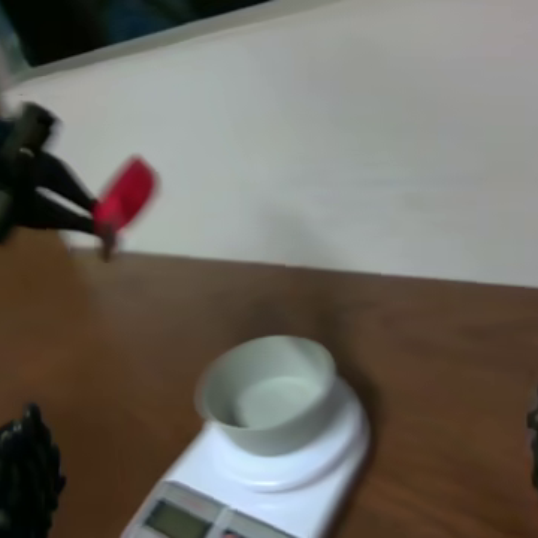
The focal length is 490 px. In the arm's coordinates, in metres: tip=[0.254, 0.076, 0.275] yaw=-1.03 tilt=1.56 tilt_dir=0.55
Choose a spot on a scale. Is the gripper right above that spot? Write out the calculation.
Scale: pixel (257, 501)
Where the gripper would land: below the image
Error right in the image ≈ -0.076 m
Error up in the image ≈ 0.201 m
Image right, in the arm's axes = (cos(yaw), sin(yaw)) = (cos(-1.03), sin(-1.03)) = (0.515, -0.857)
Image up, in the arm's axes = (-sin(yaw), cos(yaw)) = (0.857, 0.515)
Move = error right * image right + error up * image up = -0.076 * (0.515, -0.857) + 0.201 * (0.857, 0.515) = (0.133, 0.169) m
Target = tip + move = (0.254, 0.076) + (0.133, 0.169) = (0.387, 0.245) m
Length of the move = sqrt(0.133^2 + 0.169^2) = 0.215 m
Lined up (within 0.02 m)? 0.215 >= 0.02, so no
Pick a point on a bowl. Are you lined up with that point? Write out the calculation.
Bowl: pixel (268, 392)
Where the gripper would land: below the image
Error right in the image ≈ -0.065 m
Error up in the image ≈ 0.303 m
Image right, in the arm's axes = (cos(yaw), sin(yaw)) = (cos(-1.03), sin(-1.03)) = (0.515, -0.857)
Image up, in the arm's axes = (-sin(yaw), cos(yaw)) = (0.857, 0.515)
Move = error right * image right + error up * image up = -0.065 * (0.515, -0.857) + 0.303 * (0.857, 0.515) = (0.226, 0.212) m
Target = tip + move = (0.254, 0.076) + (0.226, 0.212) = (0.480, 0.288) m
Length of the move = sqrt(0.226^2 + 0.212^2) = 0.310 m
Lined up (within 0.02 m)? 0.310 >= 0.02, so no
